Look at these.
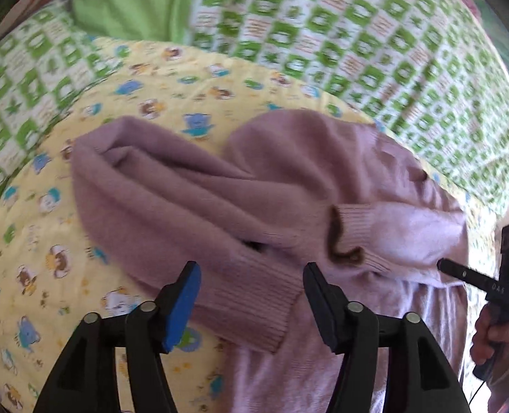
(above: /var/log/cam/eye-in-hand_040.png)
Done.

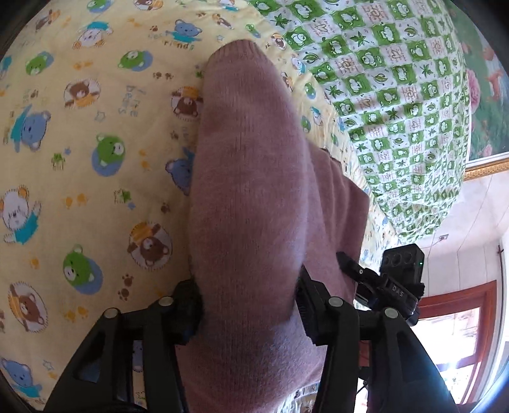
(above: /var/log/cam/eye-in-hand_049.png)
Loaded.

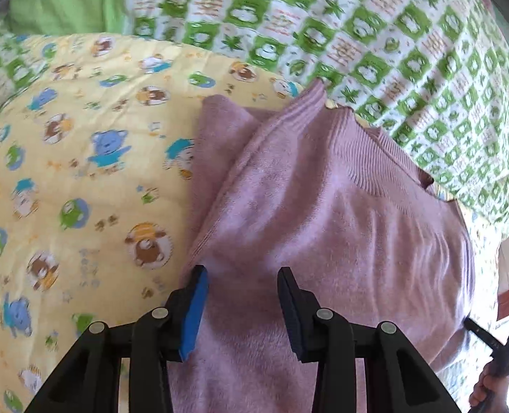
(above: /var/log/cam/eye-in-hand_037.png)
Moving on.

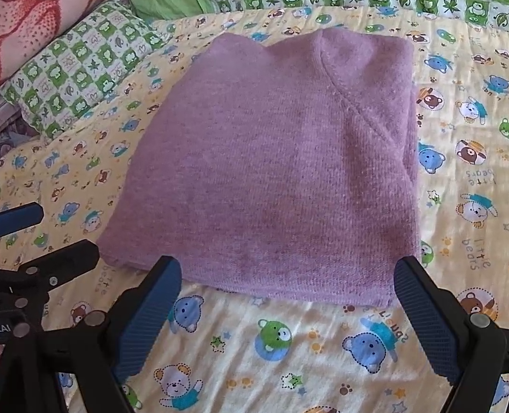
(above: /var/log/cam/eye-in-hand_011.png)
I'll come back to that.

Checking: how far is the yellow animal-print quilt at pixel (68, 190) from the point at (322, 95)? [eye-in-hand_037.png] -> They're about 233 millimeters apart.
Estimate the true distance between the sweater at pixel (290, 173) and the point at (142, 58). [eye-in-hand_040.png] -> 273 millimeters or so.
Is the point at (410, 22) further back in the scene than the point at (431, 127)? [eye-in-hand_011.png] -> Yes.
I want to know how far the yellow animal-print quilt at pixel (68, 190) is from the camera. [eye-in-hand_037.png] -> I'd estimate 113 millimeters.
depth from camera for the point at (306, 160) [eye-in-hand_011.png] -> 179 millimeters from the camera.
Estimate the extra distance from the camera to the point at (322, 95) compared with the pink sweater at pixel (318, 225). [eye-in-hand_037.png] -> The point at (322, 95) sits 49 millimeters further back.
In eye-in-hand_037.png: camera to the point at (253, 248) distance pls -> Close to 125 millimeters.
